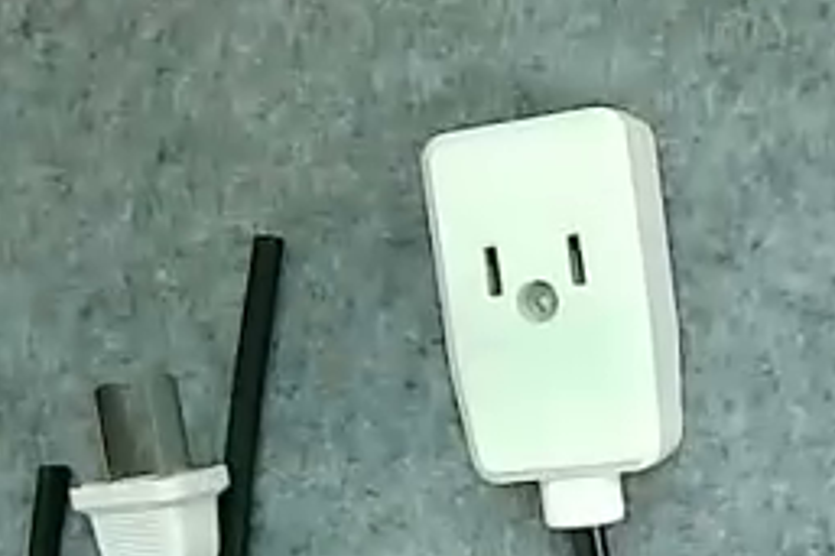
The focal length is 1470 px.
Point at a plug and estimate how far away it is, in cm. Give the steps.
Position in the image: (544, 209)
Edge pixels: (534, 119), (588, 525)
Span in the image = √((588 − 534)² + (525 − 119)²) = 410 px
Real span ≈ 5.5 cm
Distance = focal length × real span / span in the image = 1470 × 5.5 / 410 = 19.7 cm
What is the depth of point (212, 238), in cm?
22.8
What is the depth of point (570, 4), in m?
0.211
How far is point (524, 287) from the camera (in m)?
0.194
